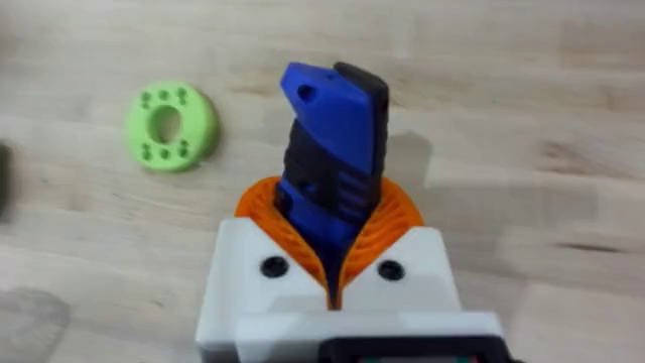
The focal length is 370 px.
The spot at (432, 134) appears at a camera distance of 34.6 cm.
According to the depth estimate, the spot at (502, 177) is 33.2 cm from the camera.
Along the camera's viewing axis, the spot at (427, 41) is 35.9 cm out.
